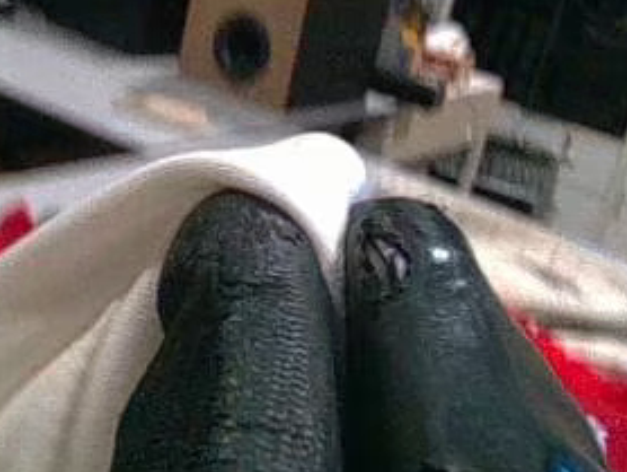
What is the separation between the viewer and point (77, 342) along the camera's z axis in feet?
0.326

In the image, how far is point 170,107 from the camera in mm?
1175

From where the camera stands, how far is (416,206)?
0.290 feet

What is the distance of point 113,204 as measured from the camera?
0.096m

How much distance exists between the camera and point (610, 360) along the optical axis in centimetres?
79.4

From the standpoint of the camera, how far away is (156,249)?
94mm

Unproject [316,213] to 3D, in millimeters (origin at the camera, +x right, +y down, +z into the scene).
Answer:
(0, -2, 85)

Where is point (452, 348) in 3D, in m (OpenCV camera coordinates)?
(0.010, 0.008, 0.070)

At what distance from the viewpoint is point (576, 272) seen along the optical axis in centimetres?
96.1

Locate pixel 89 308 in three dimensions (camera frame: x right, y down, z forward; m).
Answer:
(-0.025, 0.008, 0.101)

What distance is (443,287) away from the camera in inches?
3.01

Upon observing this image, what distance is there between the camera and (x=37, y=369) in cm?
10.2
